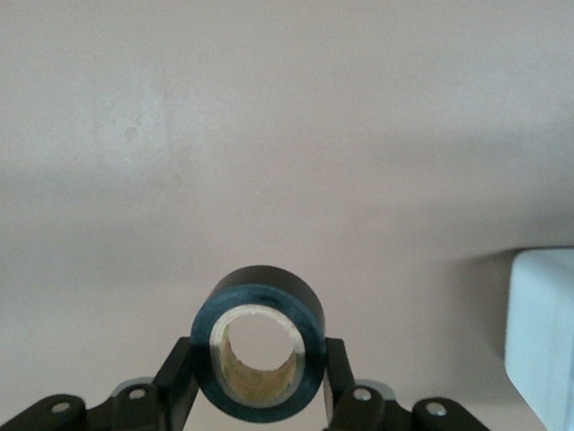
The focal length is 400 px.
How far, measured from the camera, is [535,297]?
0.340 m

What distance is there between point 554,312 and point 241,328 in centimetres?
28.7

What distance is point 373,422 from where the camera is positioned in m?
0.101

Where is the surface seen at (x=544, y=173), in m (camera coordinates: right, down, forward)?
(0.239, -0.039, 0.374)

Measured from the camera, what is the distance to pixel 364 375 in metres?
0.430

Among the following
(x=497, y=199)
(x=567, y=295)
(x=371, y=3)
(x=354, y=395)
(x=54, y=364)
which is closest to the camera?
(x=354, y=395)

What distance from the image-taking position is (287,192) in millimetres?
397

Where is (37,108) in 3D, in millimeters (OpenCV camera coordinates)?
(-249, -106, 400)

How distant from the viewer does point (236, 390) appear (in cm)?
14.5

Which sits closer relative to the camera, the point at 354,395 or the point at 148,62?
the point at 354,395

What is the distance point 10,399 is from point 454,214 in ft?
1.797

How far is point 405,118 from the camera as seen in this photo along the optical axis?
37.5 centimetres

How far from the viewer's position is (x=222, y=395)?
144mm

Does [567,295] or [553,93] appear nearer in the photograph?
[567,295]

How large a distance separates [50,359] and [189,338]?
1.358ft

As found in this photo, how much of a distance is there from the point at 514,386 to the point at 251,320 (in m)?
0.287

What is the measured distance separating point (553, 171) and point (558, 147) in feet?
0.072

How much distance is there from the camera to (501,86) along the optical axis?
0.363 m

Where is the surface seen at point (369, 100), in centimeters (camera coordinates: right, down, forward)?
(7.6, -10.6, 37.4)

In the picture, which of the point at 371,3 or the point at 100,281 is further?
the point at 100,281

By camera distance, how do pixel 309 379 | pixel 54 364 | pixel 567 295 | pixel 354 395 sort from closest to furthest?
1. pixel 354 395
2. pixel 309 379
3. pixel 567 295
4. pixel 54 364

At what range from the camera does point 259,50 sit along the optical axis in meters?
0.373

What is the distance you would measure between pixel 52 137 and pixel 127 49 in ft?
0.390
